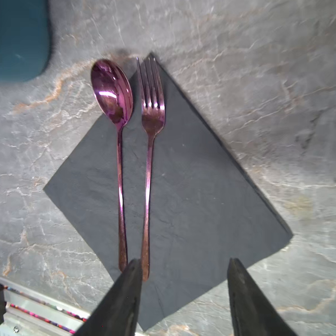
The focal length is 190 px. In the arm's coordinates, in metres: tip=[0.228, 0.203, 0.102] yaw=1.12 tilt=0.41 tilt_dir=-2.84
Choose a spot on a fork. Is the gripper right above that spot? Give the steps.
Fork: at (153, 110)
Going straight down, the gripper lands at: (208, 202)
Offset right in the image: about -0.053 m
Offset up in the image: about 0.079 m
Image right, in the arm's axes = (cos(yaw), sin(yaw)) = (cos(1.12), sin(1.12)) = (0.436, 0.900)
Image up, in the arm's axes = (-sin(yaw), cos(yaw)) = (-0.900, 0.436)
Move = offset right * image right + offset up * image up = -0.053 * (0.436, 0.900) + 0.079 * (-0.900, 0.436) = (-0.094, -0.013) m
Target = tip + move = (0.228, 0.203) + (-0.094, -0.013) = (0.134, 0.190) m
Distance to move = sqrt((-0.094)^2 + (-0.013)^2) = 0.095 m
Lined up (within 0.02 m)? 0.095 >= 0.02, so no
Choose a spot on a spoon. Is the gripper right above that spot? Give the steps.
Spoon: at (111, 90)
Going straight down, the gripper lands at: (208, 202)
Offset right in the image: about -0.085 m
Offset up in the image: about 0.095 m
Image right, in the arm's axes = (cos(yaw), sin(yaw)) = (cos(1.12), sin(1.12)) = (0.436, 0.900)
Image up, in the arm's axes = (-sin(yaw), cos(yaw)) = (-0.900, 0.436)
Move = offset right * image right + offset up * image up = -0.085 * (0.436, 0.900) + 0.095 * (-0.900, 0.436) = (-0.123, -0.035) m
Target = tip + move = (0.228, 0.203) + (-0.123, -0.035) = (0.105, 0.168) m
Distance to move = sqrt((-0.123)^2 + (-0.035)^2) = 0.128 m
Lined up (within 0.02 m)? 0.128 >= 0.02, so no
